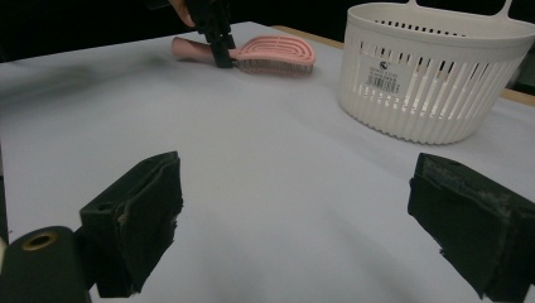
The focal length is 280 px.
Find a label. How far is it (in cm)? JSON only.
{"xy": [385, 76], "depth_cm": 24.6}
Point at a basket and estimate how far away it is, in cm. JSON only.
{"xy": [433, 59], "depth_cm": 21.6}
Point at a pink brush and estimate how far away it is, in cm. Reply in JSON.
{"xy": [275, 53], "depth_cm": 38.7}
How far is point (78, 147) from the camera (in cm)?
26.2
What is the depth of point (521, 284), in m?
0.062
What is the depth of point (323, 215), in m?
0.196
